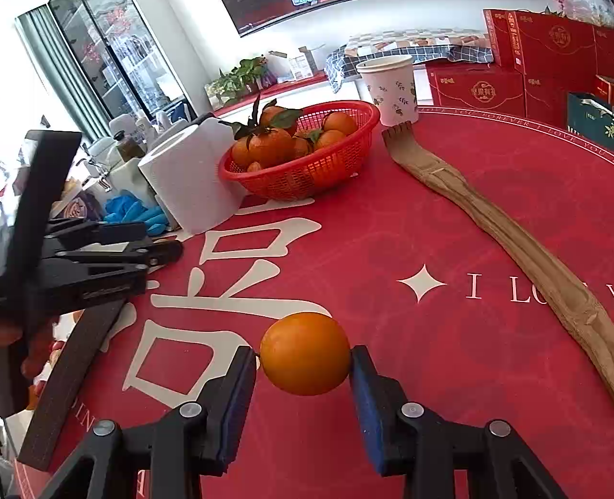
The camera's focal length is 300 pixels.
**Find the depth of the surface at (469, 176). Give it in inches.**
8.7 inches.

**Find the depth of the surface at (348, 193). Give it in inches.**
10.2 inches.

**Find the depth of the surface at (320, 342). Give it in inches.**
4.0 inches.

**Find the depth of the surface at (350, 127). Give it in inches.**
11.4 inches.

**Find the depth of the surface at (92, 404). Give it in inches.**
7.1 inches.

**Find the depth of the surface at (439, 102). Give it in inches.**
43.3 inches.

